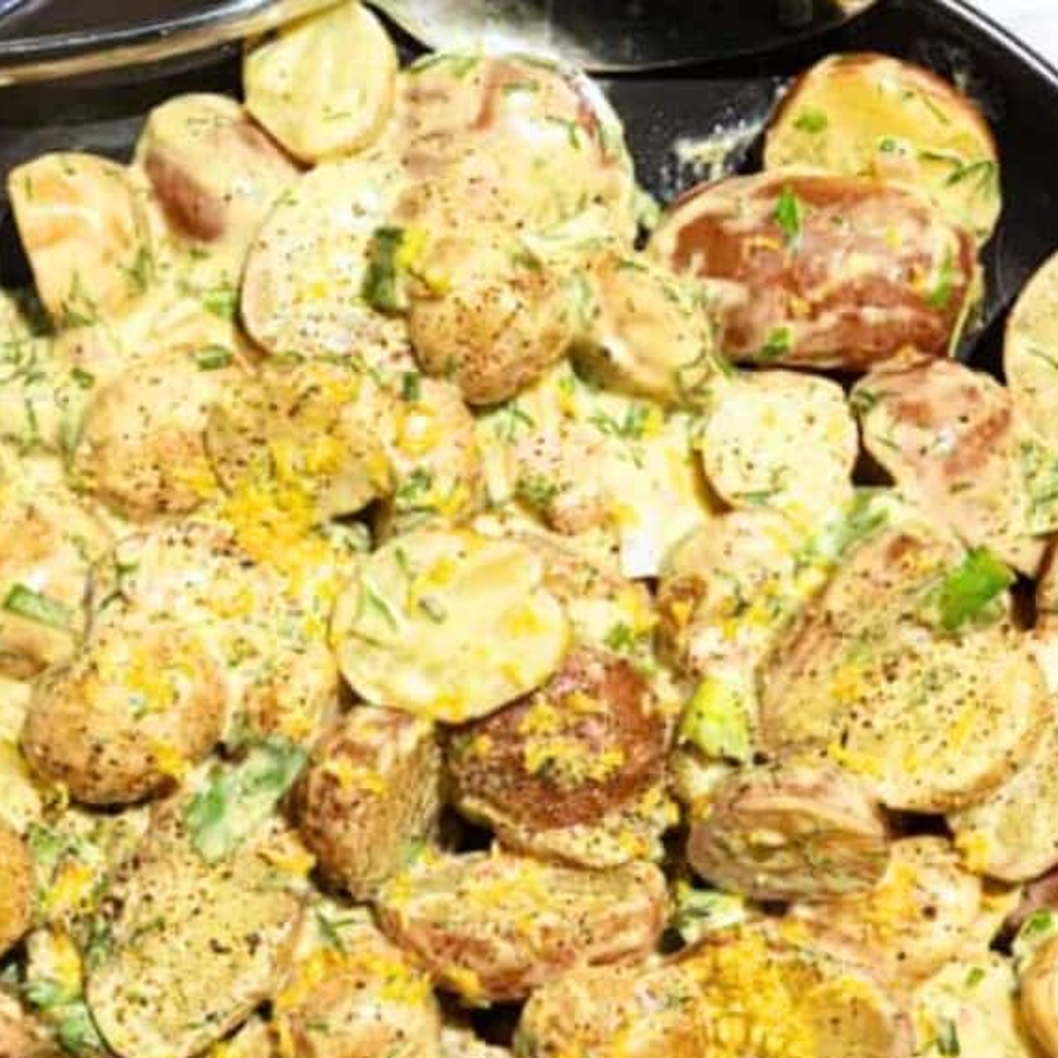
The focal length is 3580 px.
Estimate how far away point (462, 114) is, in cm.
58.8
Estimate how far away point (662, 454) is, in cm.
59.2
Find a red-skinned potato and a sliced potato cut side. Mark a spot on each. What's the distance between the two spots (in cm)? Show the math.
Red-skinned potato: pixel (824, 268), depth ≈ 57.9 cm
Sliced potato cut side: pixel (1055, 776), depth ≈ 57.7 cm
Gap across the image ≈ 9.0 cm
Depth gap = 57.9 - 57.7 = 0.2 cm
Straight-line distance = √(gap across the image² + depth gap²) = √(9.0² + 0.2²) = 9.0 cm
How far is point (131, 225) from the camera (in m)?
0.58
